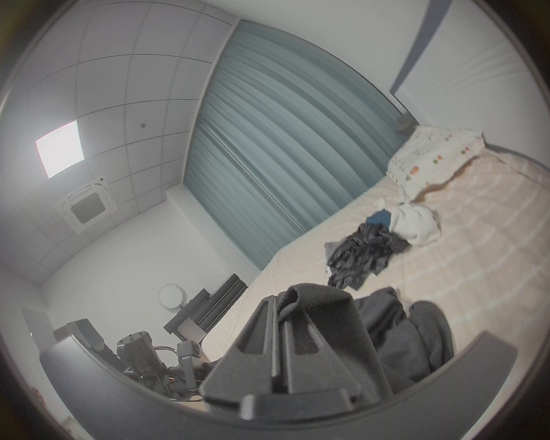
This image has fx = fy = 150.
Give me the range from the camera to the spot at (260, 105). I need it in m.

Approximately 1.49 m

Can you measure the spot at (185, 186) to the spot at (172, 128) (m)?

Approximately 1.57 m

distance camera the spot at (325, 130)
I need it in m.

Approximately 1.32 m

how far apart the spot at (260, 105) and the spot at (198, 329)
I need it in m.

Approximately 3.68 m

